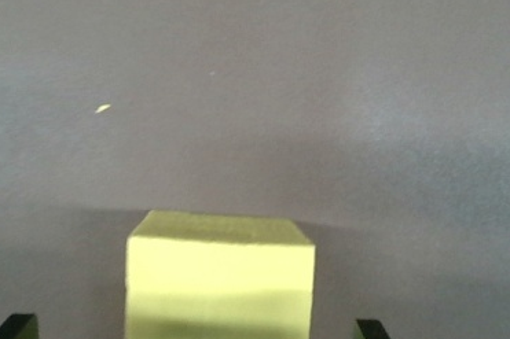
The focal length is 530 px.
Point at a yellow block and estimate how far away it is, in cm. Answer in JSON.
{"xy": [220, 284], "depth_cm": 16.9}
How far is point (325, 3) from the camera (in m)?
0.23
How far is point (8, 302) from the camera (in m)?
0.23
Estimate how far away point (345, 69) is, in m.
0.23
